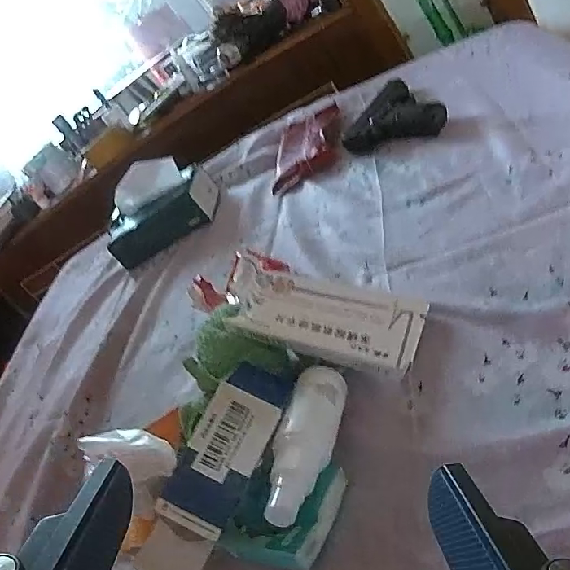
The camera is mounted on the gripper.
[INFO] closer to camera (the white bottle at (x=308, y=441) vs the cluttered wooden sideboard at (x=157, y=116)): The white bottle.
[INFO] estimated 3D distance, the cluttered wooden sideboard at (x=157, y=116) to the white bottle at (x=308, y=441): 34 in.
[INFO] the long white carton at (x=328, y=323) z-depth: 11 in.
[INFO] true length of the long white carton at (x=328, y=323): 5 in.
